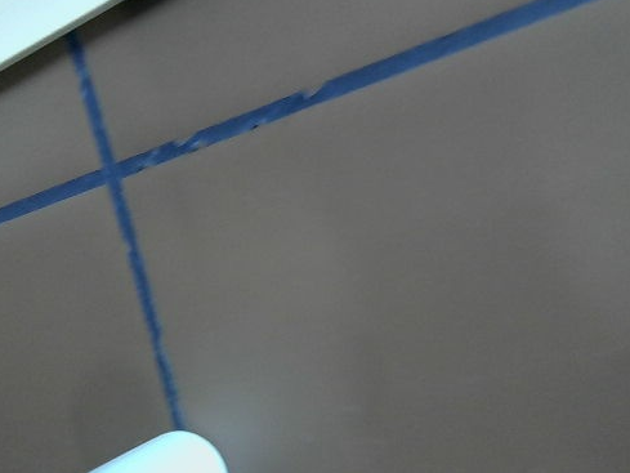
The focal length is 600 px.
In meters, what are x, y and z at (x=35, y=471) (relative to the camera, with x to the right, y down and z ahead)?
(-0.182, 0.153, 0.392)

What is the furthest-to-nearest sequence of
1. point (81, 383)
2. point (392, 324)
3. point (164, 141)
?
point (81, 383) > point (164, 141) > point (392, 324)

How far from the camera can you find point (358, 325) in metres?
0.315

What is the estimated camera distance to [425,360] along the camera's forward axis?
0.307 m

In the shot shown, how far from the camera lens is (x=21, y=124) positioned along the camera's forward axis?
36.5 cm

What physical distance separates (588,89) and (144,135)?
23.3cm

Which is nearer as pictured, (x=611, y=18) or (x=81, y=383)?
(x=611, y=18)

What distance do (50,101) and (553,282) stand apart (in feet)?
0.988

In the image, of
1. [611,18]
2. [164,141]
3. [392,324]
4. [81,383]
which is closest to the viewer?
[611,18]

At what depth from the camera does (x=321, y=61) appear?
0.998ft

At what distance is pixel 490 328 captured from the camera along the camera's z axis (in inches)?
11.62

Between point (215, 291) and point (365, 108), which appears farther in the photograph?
point (215, 291)

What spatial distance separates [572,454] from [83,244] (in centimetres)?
29.0

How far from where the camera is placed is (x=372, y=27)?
0.966 feet

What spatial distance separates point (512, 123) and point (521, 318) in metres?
0.094

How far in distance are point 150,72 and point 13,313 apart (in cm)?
18.2

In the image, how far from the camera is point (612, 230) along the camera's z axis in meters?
0.274

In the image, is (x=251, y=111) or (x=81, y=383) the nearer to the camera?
(x=251, y=111)

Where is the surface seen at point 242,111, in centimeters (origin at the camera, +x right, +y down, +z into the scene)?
(-3.9, -6.8, 32.0)

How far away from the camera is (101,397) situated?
369mm

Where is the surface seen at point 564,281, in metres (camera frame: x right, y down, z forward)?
(0.117, 0.021, 0.283)

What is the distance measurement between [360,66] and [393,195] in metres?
0.068

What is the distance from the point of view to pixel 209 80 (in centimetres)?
32.4
